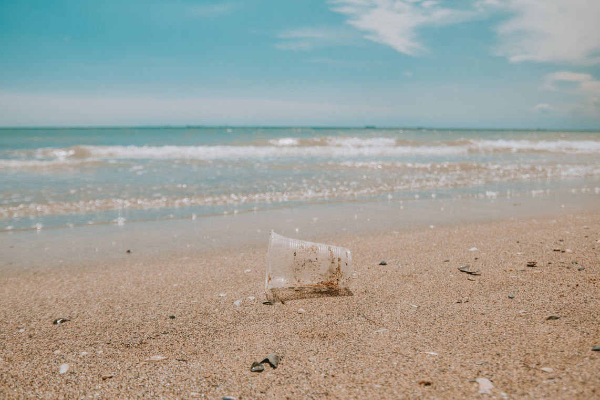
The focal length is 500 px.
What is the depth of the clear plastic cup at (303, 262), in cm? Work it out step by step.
Edge pixels: (266, 266), (351, 266)
Real size ≈ 9.4 cm
Size in pixels = 351 − 266 = 85 px
Depth = focal length × real size / size in pixels = 500 × 9.4 / 85 = 55.3 cm
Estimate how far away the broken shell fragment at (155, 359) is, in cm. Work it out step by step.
Edge pixels: (139, 363), (167, 357)
Real size ≈ 2.5 cm
Size in pixels = √((167 − 139)² + (363 − 357)²) = 29 px
Depth = focal length × real size / size in pixels = 500 × 2.5 / 29 = 43.1 cm
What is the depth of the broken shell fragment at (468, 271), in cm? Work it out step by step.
Edge pixels: (459, 266), (480, 274)
Real size ≈ 2.6 cm
Size in pixels = √((480 − 459)² + (274 − 266)²) = 22 px
Depth = focal length × real size / size in pixels = 500 × 2.6 / 22 = 59.1 cm
